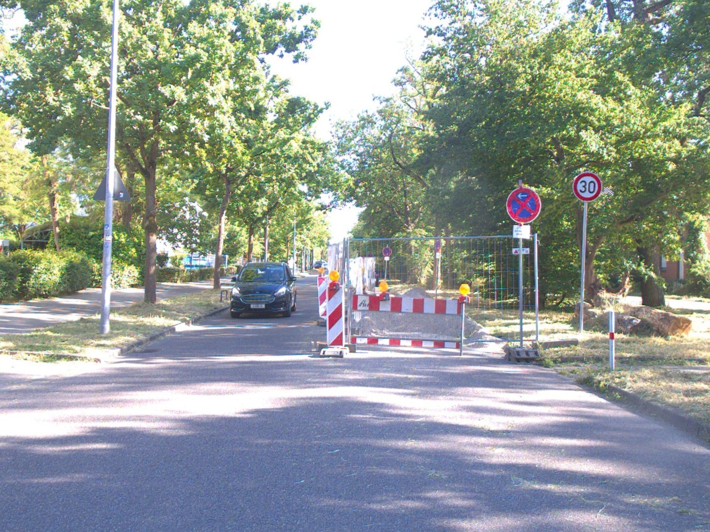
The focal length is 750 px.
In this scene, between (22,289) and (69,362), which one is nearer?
(69,362)

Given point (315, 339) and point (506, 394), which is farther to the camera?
point (315, 339)

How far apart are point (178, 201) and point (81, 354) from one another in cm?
2818

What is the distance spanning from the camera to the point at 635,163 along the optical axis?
22.2m

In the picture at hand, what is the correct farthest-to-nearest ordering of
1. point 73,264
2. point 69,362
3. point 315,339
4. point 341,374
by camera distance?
point 73,264 > point 315,339 > point 69,362 > point 341,374

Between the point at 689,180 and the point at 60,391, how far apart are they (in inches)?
670

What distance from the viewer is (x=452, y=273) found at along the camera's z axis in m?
47.0

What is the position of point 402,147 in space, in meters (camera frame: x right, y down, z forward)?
(2.92, -6.95, 46.20)

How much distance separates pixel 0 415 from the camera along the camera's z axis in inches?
316

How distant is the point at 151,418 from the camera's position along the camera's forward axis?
24.8ft

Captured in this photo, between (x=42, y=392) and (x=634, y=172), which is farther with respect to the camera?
(x=634, y=172)

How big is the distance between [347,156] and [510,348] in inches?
1581

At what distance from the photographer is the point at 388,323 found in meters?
18.5

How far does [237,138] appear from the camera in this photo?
72.8 feet

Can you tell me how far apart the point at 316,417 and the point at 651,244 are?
17.8 metres

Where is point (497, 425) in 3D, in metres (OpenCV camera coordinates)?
(1.41, 1.50, 7.44)

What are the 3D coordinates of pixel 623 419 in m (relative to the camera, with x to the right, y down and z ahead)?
(2.81, 1.54, 7.95)

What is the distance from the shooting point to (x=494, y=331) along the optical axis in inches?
668

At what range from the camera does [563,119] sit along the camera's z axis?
19668 mm

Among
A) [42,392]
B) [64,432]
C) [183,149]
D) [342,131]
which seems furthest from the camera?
[342,131]

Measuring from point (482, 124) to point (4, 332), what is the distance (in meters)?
13.1

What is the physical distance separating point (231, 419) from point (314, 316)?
52.1 ft

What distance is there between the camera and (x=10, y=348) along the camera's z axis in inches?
504
